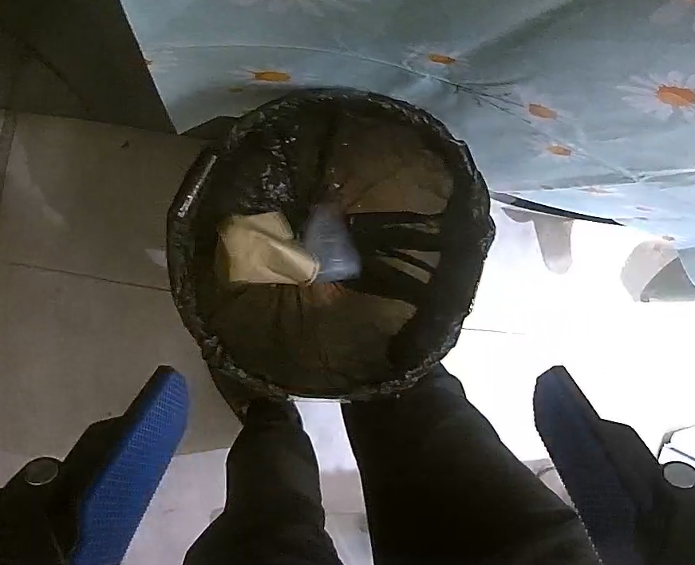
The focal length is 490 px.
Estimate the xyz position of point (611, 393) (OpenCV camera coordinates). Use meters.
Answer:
(0.700, 0.310, 1.163)

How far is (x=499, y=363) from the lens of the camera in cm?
107.4

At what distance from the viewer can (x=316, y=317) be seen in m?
0.47

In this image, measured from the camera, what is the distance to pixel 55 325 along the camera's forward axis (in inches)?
31.66

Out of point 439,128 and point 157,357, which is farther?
point 157,357

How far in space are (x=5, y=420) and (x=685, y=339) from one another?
5.772 feet

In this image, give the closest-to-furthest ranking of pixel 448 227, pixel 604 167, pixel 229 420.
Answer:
1. pixel 604 167
2. pixel 448 227
3. pixel 229 420

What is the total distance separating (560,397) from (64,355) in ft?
3.06

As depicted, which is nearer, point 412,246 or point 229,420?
point 412,246

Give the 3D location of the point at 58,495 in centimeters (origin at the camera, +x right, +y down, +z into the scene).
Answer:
(-4.9, 3.7, 6.8)

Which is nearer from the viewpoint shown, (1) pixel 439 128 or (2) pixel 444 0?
(2) pixel 444 0

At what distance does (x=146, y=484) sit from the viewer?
0.09 meters

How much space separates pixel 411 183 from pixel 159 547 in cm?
92.7

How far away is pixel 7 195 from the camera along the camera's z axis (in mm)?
736

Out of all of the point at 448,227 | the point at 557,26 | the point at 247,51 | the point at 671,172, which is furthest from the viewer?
the point at 448,227

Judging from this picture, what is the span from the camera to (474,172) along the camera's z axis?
15.12 inches

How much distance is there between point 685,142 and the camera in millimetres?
236

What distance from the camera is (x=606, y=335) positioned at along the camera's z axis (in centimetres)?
112.9

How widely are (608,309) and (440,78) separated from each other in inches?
41.37

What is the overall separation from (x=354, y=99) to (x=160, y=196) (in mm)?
581

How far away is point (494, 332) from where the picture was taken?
105.8cm

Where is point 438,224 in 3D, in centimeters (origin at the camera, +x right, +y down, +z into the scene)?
(8.2, -5.1, 43.5)

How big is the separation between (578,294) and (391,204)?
814 millimetres
